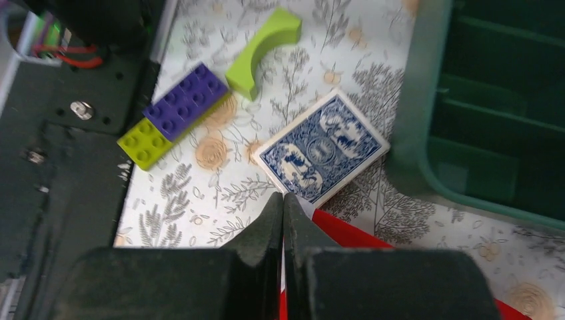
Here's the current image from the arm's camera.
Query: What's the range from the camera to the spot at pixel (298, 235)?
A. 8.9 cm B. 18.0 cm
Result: A. 8.9 cm
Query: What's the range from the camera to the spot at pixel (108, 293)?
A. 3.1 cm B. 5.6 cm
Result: A. 3.1 cm
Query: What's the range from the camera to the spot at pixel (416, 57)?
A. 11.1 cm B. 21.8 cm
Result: B. 21.8 cm
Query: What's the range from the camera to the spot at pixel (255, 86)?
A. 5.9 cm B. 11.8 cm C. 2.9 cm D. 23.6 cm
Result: D. 23.6 cm
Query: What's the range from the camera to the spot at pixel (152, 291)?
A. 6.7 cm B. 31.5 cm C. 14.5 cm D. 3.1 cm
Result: D. 3.1 cm
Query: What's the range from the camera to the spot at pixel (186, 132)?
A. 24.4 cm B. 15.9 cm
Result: A. 24.4 cm
